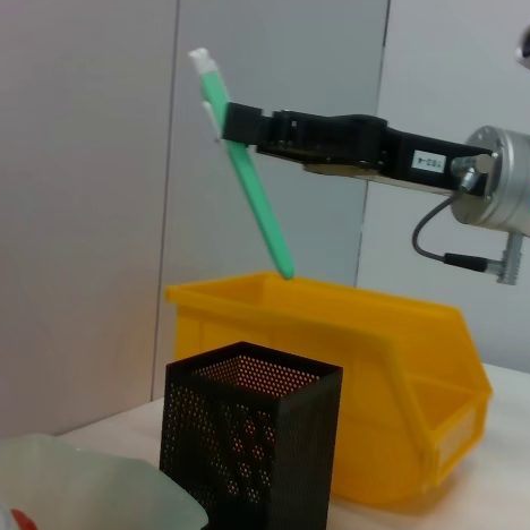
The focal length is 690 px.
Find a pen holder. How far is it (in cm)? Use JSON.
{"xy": [248, 430], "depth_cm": 34.2}
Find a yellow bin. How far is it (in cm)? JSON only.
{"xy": [394, 451], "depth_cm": 43.8}
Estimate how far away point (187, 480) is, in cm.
36.5
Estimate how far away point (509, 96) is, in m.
0.85
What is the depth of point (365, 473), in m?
0.45
